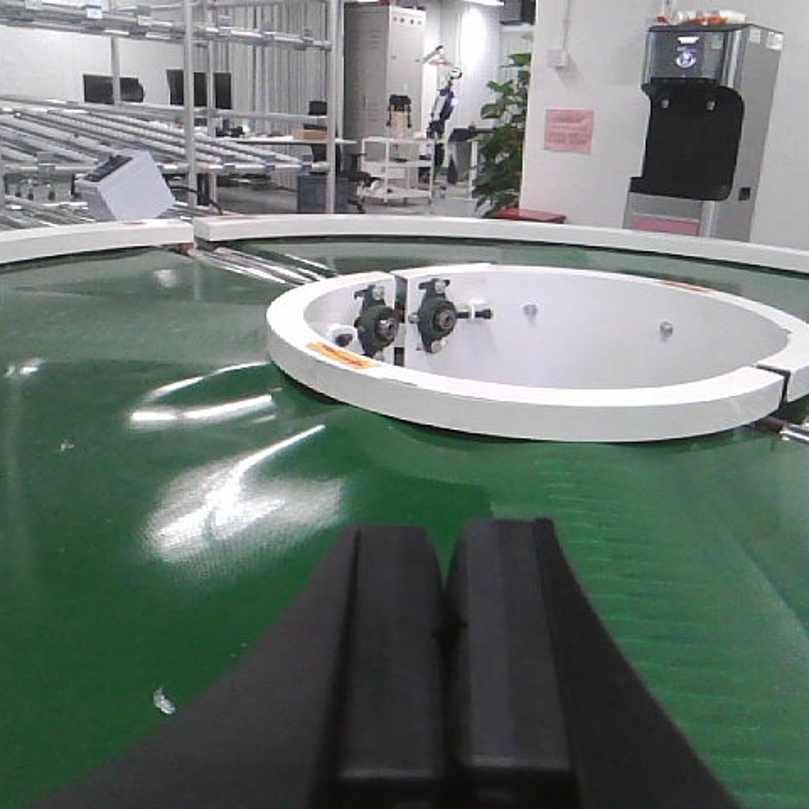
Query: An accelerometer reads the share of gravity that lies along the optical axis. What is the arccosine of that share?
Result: 70°
